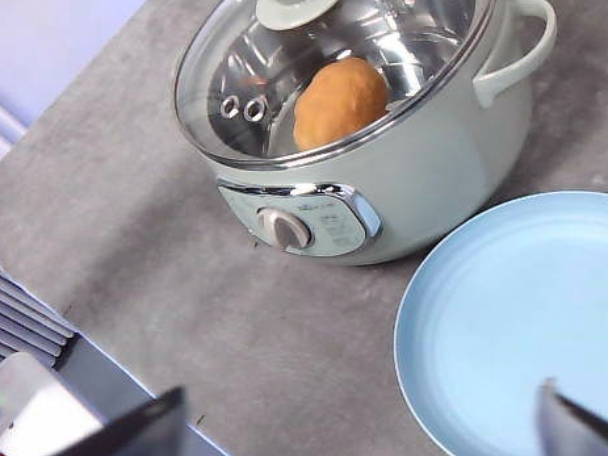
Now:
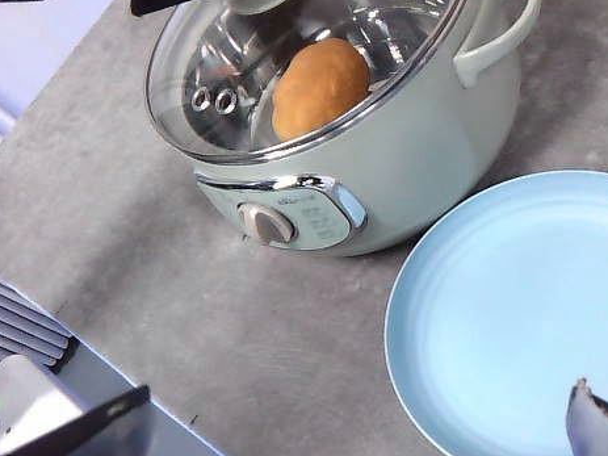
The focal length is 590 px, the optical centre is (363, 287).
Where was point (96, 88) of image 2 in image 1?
[113, 97]
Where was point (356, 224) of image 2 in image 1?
[371, 232]
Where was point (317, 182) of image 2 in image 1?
[336, 189]
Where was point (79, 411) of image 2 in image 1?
[84, 409]
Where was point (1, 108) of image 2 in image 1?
[9, 115]
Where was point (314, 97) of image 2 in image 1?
[335, 112]
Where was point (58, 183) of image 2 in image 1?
[71, 186]
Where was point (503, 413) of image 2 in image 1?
[508, 420]
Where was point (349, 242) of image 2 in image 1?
[363, 251]
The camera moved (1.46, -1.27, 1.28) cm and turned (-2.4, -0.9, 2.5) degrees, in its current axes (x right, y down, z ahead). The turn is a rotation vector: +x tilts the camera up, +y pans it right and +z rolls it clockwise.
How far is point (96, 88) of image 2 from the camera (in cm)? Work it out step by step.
In image 1: (113, 97)
Lens distortion: small
With the camera's turn undone = (113, 97) rotated by (2.4, 0.9, -2.5) degrees = (112, 82)
Disparity in x = 112 − 96 = 16 px
Pixels from centre = 112 − 363 = -251 px
Depth = (focal length × move right − pixels from centre × move ahead) ÷ disparity = (590 × 1.46 − (-251) × 1.28) ÷ 16 = (861.4 − (-321.28)) ÷ 16 = 1182.68 ÷ 16 = 73.9 cm
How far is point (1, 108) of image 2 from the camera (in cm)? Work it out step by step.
In image 1: (9, 115)
Lens distortion: small
With the camera's turn undone = (9, 115) rotated by (2.4, 0.9, -2.5) degrees = (9, 105)
Disparity in x = 9 − 1 = 8 px, too small to triangulate
Estimated depth ≈ 147.7 cm
